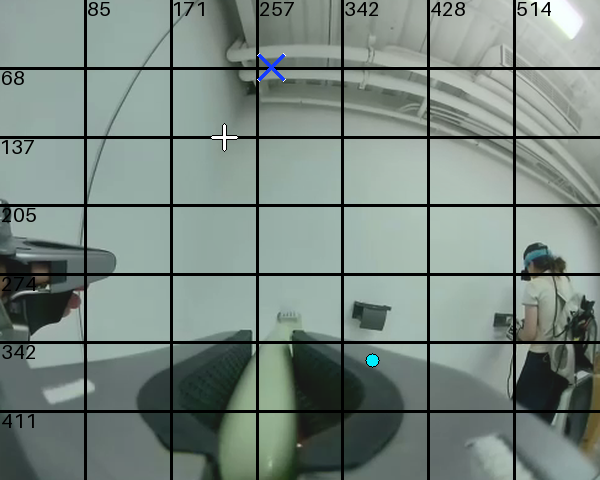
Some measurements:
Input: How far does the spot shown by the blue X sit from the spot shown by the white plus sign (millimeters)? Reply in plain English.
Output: ~633mm
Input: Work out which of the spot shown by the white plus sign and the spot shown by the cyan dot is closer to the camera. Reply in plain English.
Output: The spot shown by the cyan dot, I think.
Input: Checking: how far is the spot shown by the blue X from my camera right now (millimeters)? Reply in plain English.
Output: Roughly 1048mm.
